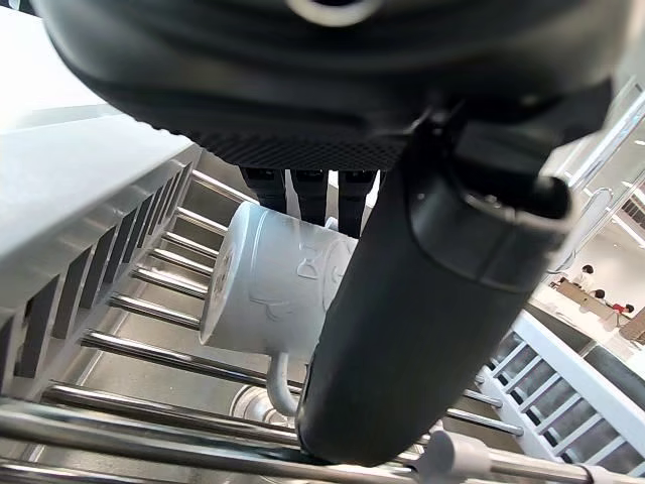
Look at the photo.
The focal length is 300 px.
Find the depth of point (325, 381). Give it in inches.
about 2.6 inches
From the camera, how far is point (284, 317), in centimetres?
about 11.7 centimetres
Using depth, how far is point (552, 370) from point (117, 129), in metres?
about 0.361 metres
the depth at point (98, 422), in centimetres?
about 6.0 centimetres
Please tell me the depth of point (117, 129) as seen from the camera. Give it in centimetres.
about 13.5 centimetres
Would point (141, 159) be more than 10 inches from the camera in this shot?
no
